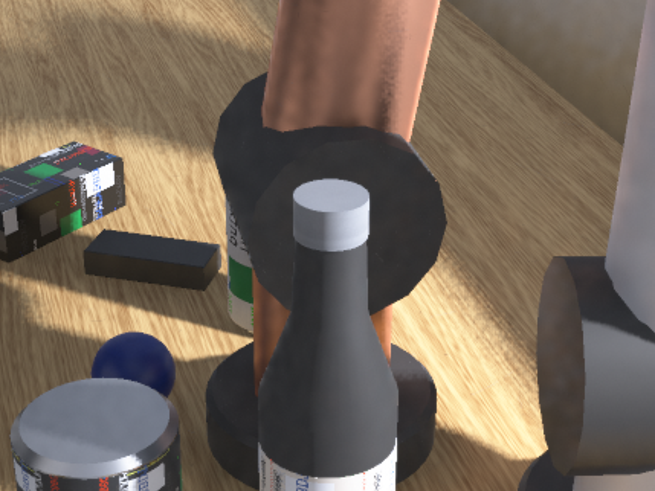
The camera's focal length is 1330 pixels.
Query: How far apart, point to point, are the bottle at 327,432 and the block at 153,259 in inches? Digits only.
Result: 15.8
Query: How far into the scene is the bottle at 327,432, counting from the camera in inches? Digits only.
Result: 21.2
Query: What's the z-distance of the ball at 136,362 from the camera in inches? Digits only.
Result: 29.9
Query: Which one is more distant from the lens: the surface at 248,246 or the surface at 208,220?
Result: surface at 208,220
